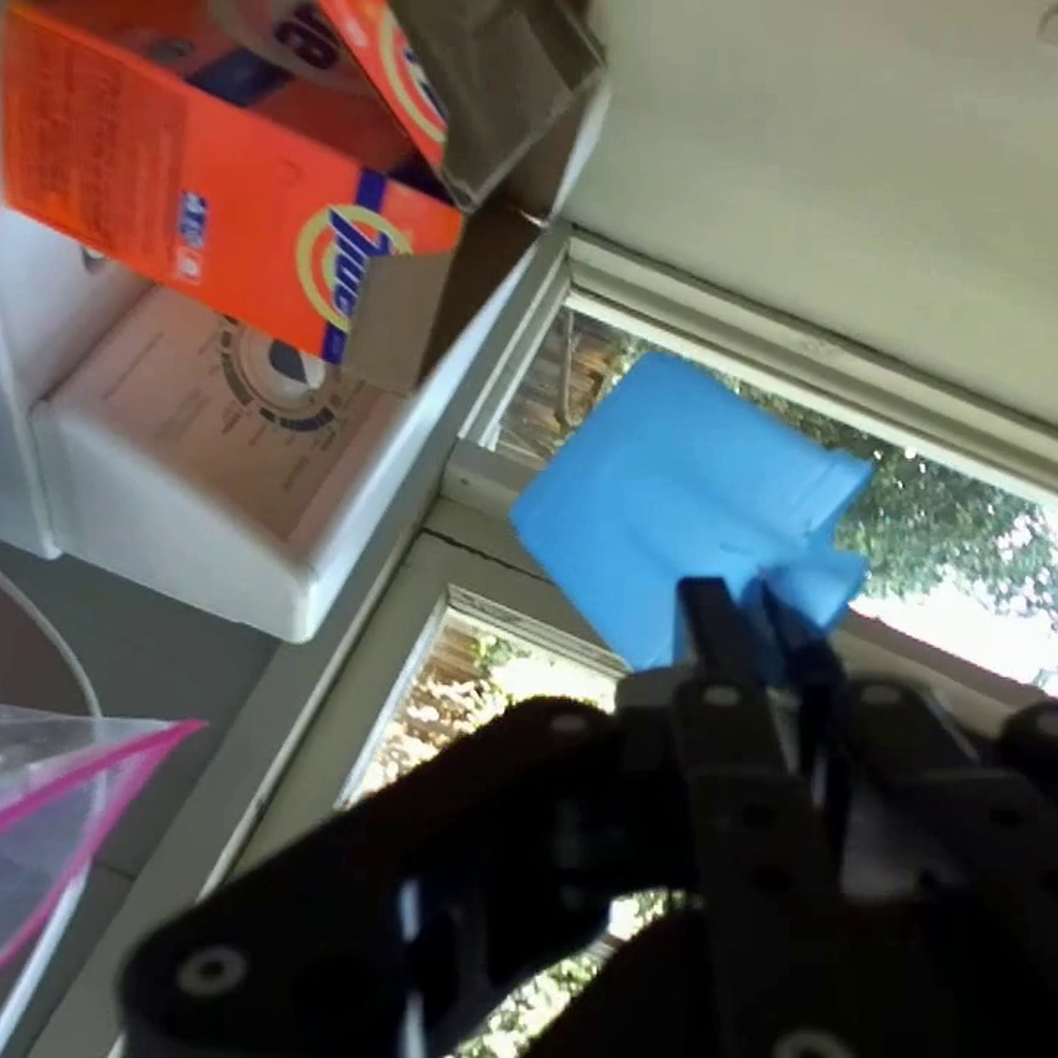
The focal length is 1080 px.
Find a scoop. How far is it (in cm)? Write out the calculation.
Pixel: (678, 491)
Endpoints: (604, 641), (792, 427)
Size in pixels = √((792 − 604)² + (641 − 427)²) = 285 px
True size ≈ 4.7 cm
Depth = focal length × true size / size in pixels = 1080 × 4.7 / 285 = 17.8 cm
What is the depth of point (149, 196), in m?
0.489
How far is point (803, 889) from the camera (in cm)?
8.8
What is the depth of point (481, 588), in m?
1.030
